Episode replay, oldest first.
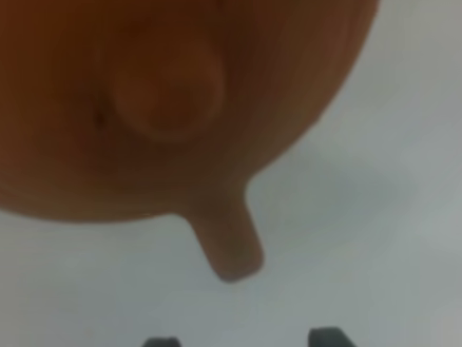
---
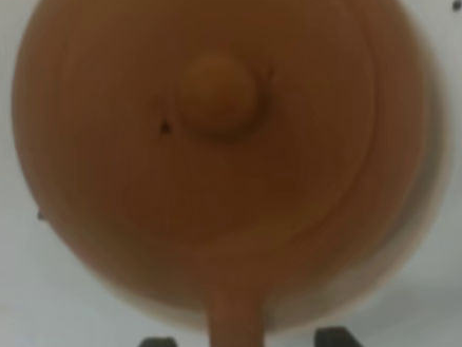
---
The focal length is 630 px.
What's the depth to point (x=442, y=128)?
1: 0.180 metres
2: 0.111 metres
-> 1
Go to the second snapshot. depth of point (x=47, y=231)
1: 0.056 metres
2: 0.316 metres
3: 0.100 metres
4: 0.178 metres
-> 4
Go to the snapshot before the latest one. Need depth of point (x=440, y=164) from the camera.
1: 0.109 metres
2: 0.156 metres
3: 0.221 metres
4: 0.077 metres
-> 3
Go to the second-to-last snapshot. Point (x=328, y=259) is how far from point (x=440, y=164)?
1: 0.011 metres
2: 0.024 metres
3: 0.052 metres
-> 3
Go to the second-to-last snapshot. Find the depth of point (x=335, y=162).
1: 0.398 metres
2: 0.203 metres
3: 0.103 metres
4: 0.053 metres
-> 2
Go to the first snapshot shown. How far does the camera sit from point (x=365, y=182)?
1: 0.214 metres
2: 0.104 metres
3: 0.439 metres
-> 1
